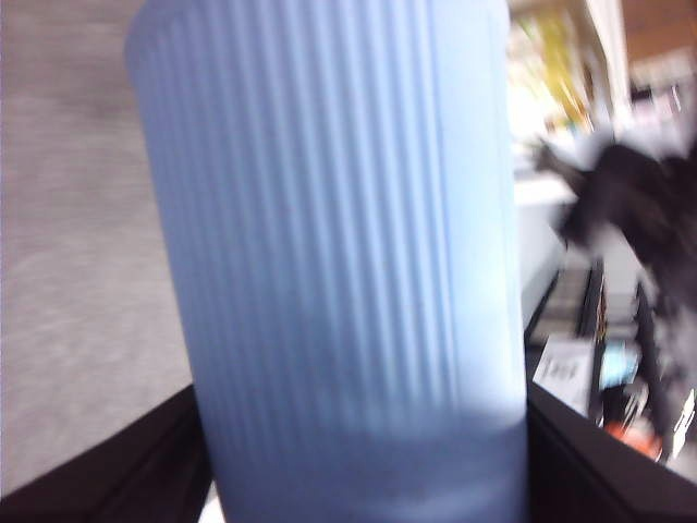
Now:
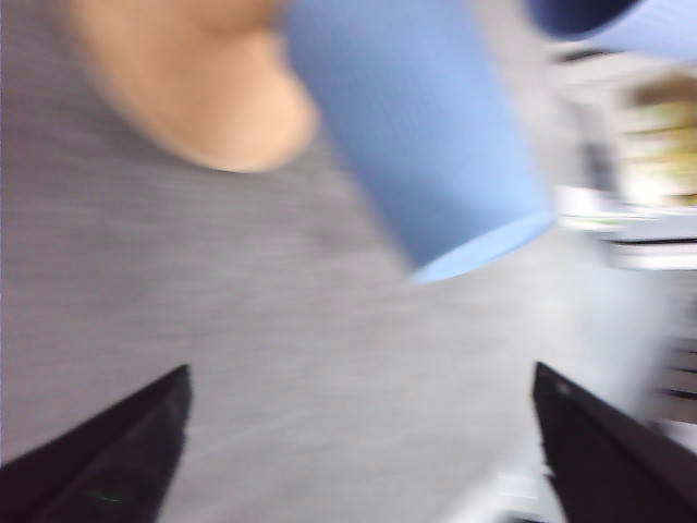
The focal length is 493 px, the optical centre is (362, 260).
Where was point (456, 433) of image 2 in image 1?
hidden
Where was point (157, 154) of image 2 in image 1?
out of view
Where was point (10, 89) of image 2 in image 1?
out of view
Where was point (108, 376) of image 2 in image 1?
out of view
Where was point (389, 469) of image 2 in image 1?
hidden
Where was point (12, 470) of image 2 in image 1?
on the gripper
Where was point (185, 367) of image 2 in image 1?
on the gripper
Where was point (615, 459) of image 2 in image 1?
on the gripper
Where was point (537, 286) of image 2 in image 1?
hidden
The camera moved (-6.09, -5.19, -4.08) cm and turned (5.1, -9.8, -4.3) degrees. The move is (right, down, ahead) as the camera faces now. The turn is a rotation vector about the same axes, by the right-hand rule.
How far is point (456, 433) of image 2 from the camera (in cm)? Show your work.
Same point in image 1: hidden, so can't triangulate
Depth ≈ 47.9 cm
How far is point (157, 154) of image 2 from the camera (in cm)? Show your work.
Same point in image 1: out of view, so can't triangulate
Depth ≈ 24.8 cm
